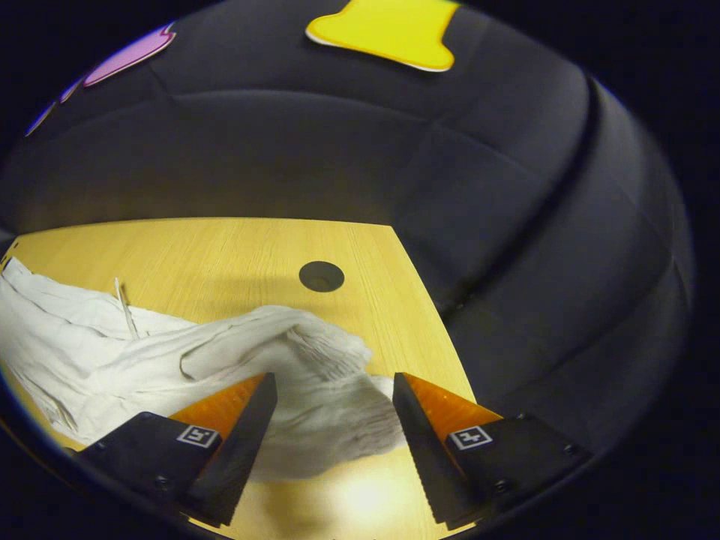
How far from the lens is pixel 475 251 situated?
411mm

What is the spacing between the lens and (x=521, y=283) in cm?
37.4

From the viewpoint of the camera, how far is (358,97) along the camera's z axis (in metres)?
0.20

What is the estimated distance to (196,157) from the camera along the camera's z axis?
0.22m

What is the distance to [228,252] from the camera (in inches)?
11.06

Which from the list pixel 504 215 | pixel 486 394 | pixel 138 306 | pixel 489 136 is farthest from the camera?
pixel 486 394

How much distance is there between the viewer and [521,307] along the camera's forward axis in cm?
37.5

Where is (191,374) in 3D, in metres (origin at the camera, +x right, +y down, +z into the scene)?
(-0.122, 0.088, 0.129)

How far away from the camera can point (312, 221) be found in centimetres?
37.6

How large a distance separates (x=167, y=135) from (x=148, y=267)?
19.9 centimetres

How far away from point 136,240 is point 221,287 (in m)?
0.21

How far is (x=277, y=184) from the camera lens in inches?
11.83

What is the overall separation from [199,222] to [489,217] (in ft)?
1.58

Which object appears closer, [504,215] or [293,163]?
[293,163]

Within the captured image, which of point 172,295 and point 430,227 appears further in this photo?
point 430,227

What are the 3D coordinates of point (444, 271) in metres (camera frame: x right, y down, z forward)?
(0.167, 0.002, 0.455)

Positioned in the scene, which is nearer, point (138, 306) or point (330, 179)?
point (138, 306)

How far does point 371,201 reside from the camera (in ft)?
1.18

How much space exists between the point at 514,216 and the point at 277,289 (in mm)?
400

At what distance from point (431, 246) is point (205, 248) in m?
0.37

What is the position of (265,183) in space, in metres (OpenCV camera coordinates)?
(-0.127, -0.137, 0.292)

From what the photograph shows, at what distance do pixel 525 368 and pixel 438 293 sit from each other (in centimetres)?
26.9

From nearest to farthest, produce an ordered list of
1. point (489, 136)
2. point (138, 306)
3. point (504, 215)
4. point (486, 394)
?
1. point (138, 306)
2. point (489, 136)
3. point (504, 215)
4. point (486, 394)
